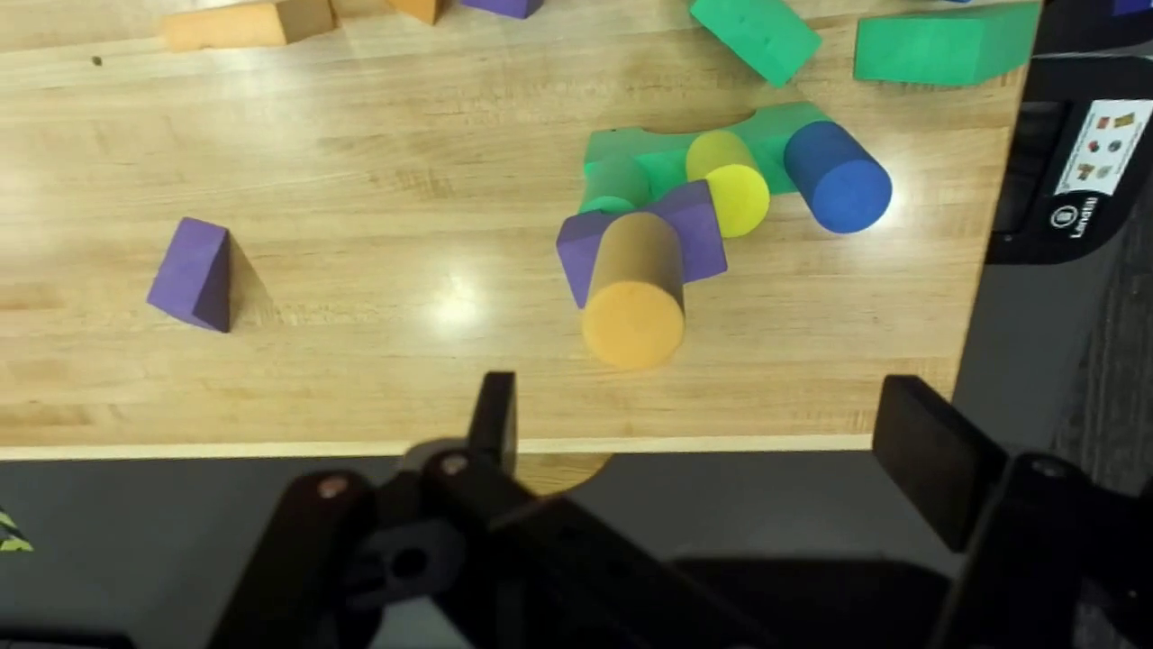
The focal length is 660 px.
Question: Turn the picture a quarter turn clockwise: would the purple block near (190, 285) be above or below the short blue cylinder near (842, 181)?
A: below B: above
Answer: B

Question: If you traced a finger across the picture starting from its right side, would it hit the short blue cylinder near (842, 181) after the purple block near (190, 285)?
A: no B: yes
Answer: A

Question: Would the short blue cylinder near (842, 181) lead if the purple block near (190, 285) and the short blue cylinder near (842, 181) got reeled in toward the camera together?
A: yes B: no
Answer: A

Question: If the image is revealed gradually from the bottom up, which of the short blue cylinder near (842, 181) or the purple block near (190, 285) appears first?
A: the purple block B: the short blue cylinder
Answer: A

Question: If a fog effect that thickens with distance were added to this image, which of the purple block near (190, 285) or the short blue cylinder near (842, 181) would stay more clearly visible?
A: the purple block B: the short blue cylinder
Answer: B

